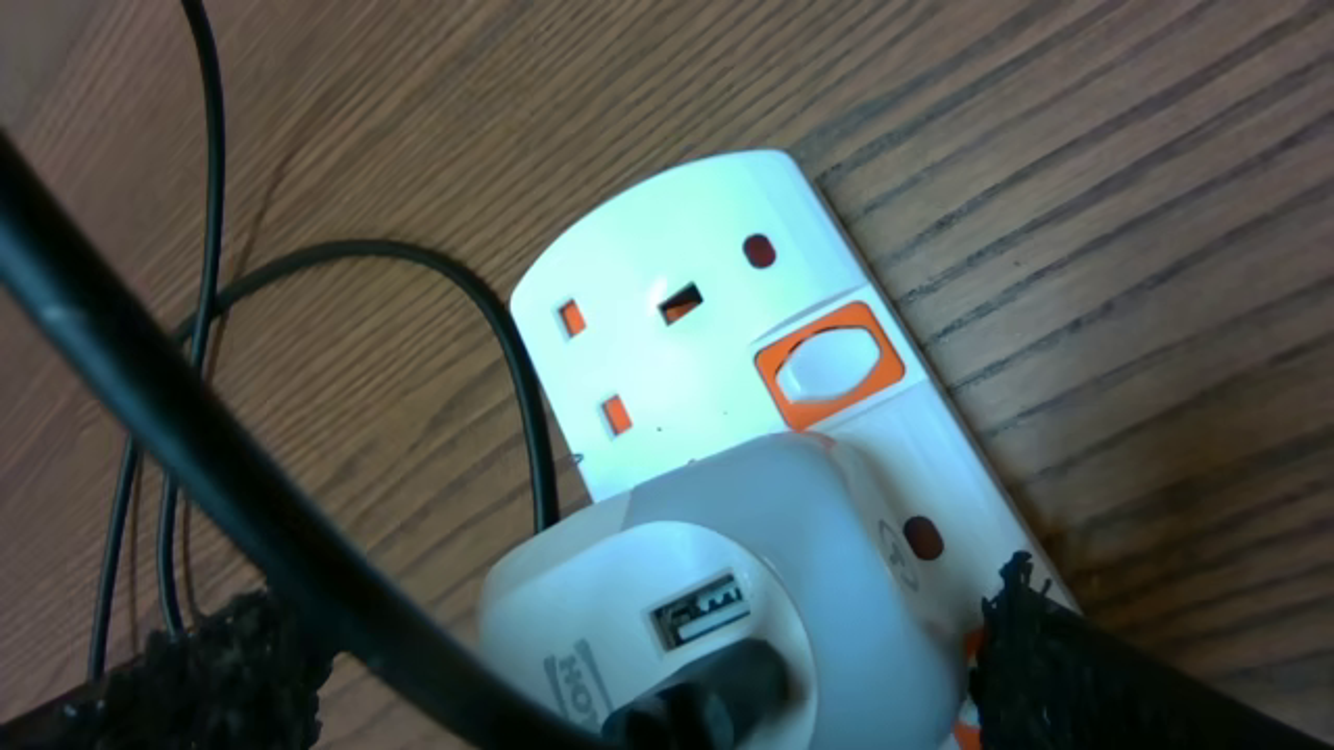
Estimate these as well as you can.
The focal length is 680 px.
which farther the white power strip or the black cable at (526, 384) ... the black cable
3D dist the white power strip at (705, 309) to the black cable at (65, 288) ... 9.8cm
